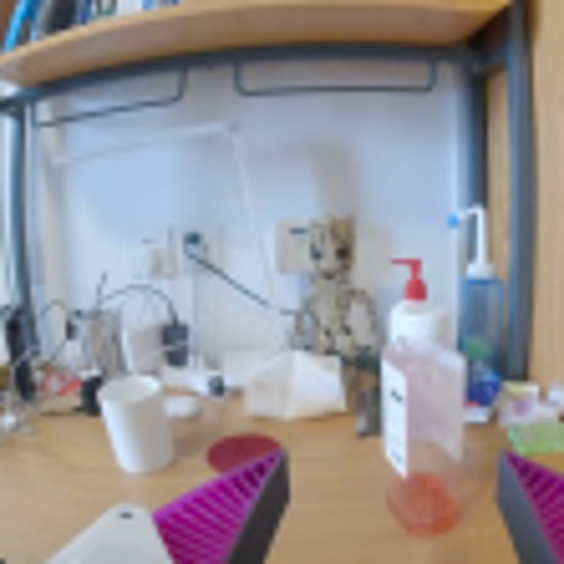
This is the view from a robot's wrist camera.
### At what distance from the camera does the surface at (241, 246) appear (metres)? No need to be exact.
0.75 m

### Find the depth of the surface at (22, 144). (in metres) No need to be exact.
0.71 m

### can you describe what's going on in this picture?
it's a cluttered wooden desk against a pale wall, with a shelf on a dark metal frame above it. a cup, a pump bottle and a little figure sit among cables and other small things. the gripper's purple and dark grey fingers poke in at the bottom.

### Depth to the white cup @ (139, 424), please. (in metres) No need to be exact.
0.43 m

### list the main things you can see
white cup, red-topped pump bottle, figurine, blue-tinted bottle, cables, dark red disc, shelf

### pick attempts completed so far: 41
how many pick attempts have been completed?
41 pick attempts have been completed so far.

